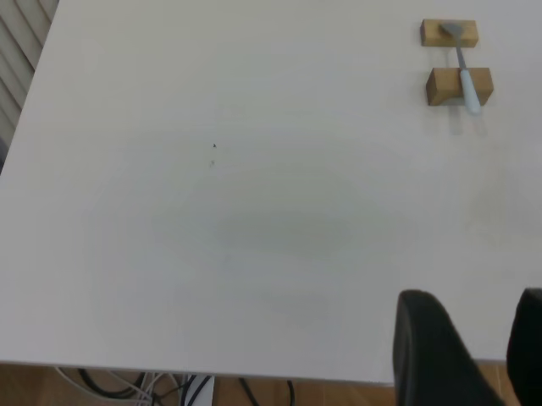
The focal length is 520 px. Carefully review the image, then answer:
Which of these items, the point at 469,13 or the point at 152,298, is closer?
the point at 152,298

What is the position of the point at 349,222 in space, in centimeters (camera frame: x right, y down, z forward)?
(7.1, 1.3, 50.9)

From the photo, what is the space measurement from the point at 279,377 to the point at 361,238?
151mm

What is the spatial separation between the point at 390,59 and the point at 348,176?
161 millimetres

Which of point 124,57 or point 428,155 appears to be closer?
point 428,155

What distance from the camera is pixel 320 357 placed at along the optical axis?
17.93 inches

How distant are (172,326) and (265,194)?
156 mm

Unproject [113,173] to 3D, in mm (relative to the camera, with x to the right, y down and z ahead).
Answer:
(-168, -36, 535)

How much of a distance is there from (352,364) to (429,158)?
225 mm

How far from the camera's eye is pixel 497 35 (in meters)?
0.61

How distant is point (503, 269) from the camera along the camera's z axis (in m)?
0.49

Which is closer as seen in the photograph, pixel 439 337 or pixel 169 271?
pixel 439 337

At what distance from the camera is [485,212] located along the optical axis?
51.2cm

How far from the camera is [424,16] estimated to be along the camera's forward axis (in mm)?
620

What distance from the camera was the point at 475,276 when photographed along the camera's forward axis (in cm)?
48.4

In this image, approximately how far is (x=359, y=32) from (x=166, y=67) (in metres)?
0.23

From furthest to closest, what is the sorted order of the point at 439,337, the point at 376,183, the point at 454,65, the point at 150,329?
the point at 454,65, the point at 376,183, the point at 150,329, the point at 439,337

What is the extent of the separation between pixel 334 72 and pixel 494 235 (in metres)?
0.24

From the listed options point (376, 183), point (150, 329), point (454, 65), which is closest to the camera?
point (150, 329)

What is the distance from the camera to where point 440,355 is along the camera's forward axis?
0.10m

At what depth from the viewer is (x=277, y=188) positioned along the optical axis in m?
0.53

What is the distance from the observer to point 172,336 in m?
0.47

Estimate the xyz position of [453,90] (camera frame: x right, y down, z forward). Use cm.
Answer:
(18.3, -12.3, 54.1)
